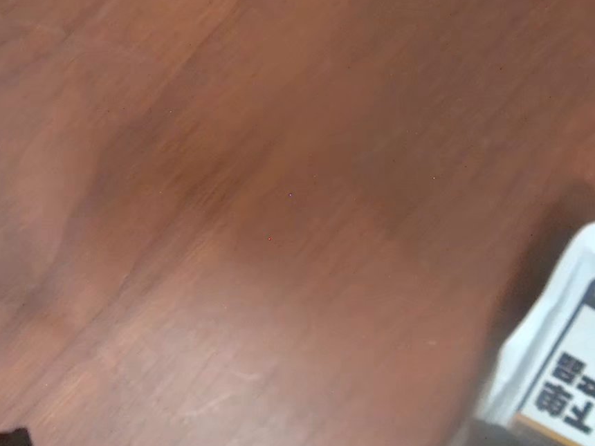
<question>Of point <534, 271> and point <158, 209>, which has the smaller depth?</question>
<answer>Point <158, 209></answer>
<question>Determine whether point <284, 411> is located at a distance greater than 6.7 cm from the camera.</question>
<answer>Yes</answer>
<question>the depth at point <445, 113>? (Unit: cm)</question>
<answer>About 11.8 cm</answer>
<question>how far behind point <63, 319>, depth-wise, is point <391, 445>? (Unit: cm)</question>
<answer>About 3.0 cm</answer>
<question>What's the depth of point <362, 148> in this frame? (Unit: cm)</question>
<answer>About 11.7 cm</answer>
